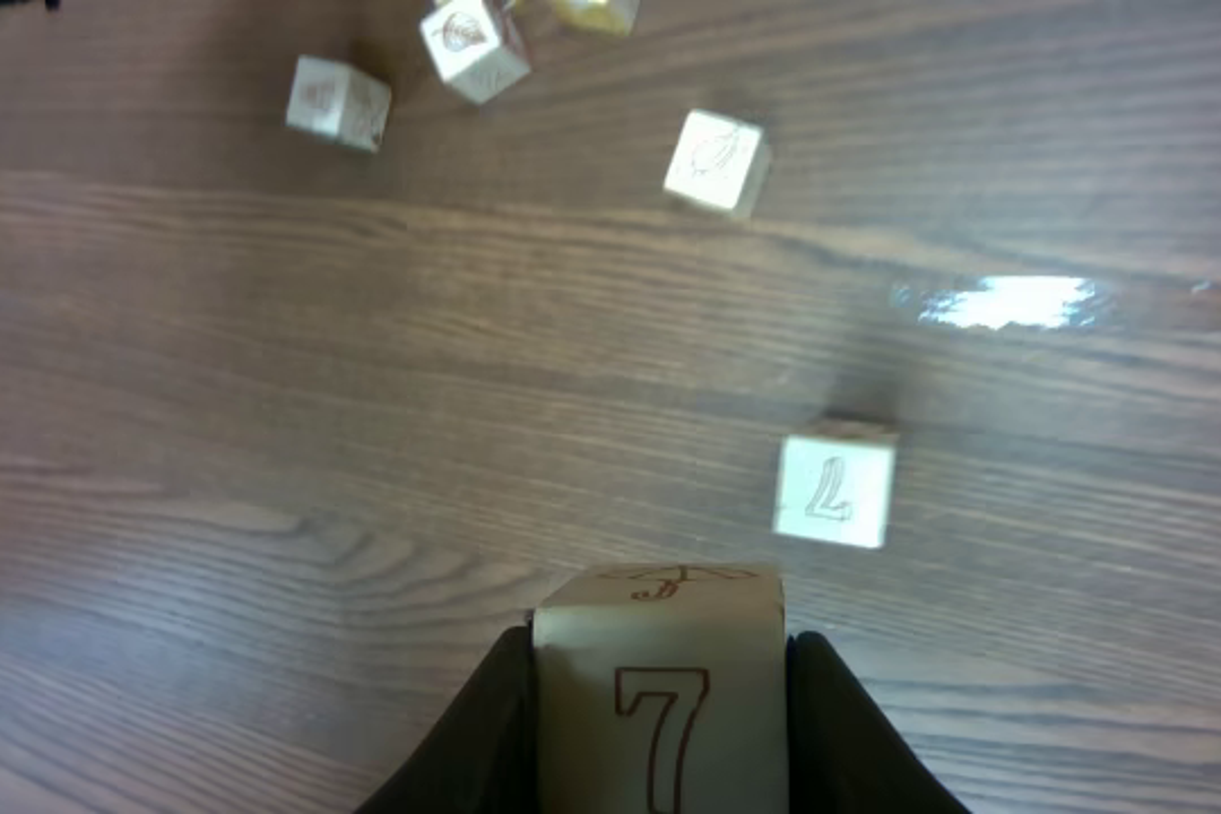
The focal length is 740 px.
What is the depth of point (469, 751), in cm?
6.3
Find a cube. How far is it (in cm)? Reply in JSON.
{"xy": [720, 168], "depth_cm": 27.6}
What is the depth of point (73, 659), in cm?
42.2
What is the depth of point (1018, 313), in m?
0.28
